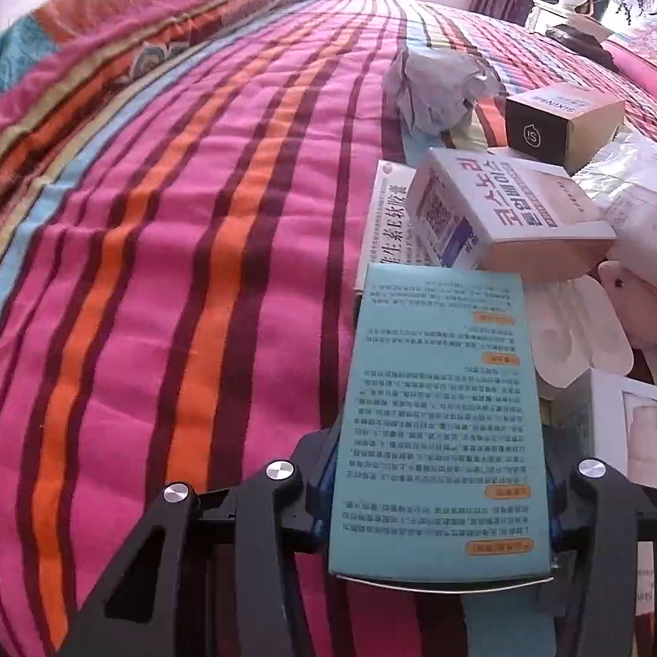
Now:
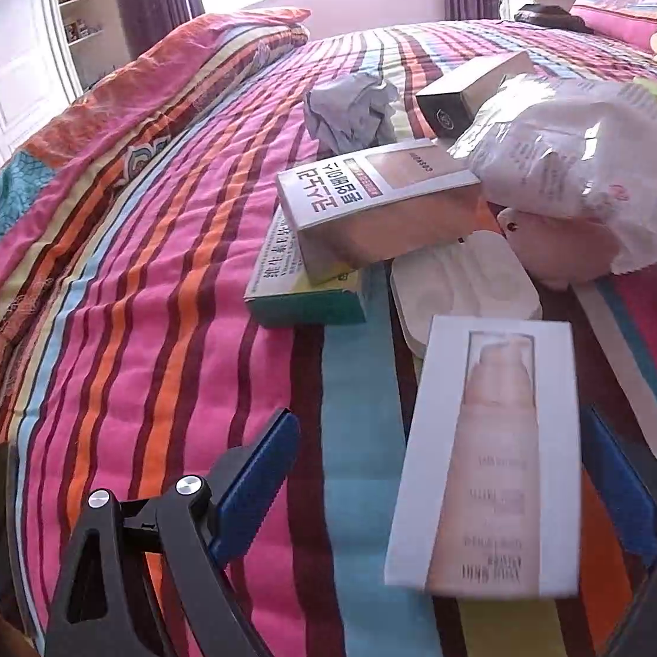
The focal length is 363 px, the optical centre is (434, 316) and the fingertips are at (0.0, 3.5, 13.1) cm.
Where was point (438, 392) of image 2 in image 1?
[611, 445]
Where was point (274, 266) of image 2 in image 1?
[391, 257]
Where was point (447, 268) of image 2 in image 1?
[562, 308]
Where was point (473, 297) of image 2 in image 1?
[586, 344]
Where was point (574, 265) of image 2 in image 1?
out of view
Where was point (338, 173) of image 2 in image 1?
[504, 179]
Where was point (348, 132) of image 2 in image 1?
[436, 111]
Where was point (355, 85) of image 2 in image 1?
[463, 67]
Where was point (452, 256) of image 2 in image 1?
[562, 296]
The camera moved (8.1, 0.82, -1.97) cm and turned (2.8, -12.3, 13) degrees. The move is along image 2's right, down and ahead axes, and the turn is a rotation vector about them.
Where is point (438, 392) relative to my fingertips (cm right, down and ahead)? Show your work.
Same point in image 1: (611, 445)
Lens distortion: too large to triangulate
Depth by eye ≈ 10.0 cm
Right of the camera = (x − centre x) × depth ÷ focal length = (438 − 434) × 10.0 ÷ 363 = 0.1 cm
Down from the camera = (y − centre y) × depth ÷ focal length = (392 − 316) × 10.0 ÷ 363 = 2.1 cm
Offset = (right, down, depth) − fingertips = (0.1, 2.1, 10.0) − (0.0, 3.5, 13.1) = (0.1, -1.4, -3.1) cm
Would closing now pinch that exact spot? no
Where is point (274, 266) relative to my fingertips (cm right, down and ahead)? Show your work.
Same point in image 1: (391, 257)
Lens distortion: small
With the camera's turn undone = (391, 257) rotated by (-2.8, 12.3, -13) degrees = (459, 278)
Shift in x = 459 − 274 = 185 px
Pixels from centre = 459 − 434 = 25 px
Depth = (focal length × move right − pixels from centre × move ahead) ÷ shift = (363 × 8.1 − 25 × (-1.97)) ÷ 185 = (2940.3 − (-49.25)) ÷ 185 = 2989.55 ÷ 185 = 16.2 cm
Right of the camera ≈ -7.7 cm
Down from the camera ≈ -2.4 cm
Offset = (right, down, depth) − fingertips = (-7.7, -2.4, 16.2) − (0.0, 3.5, 13.1) = (-7.7, -5.9, 3.1) cm
Would closing now pinch that exact spot? no
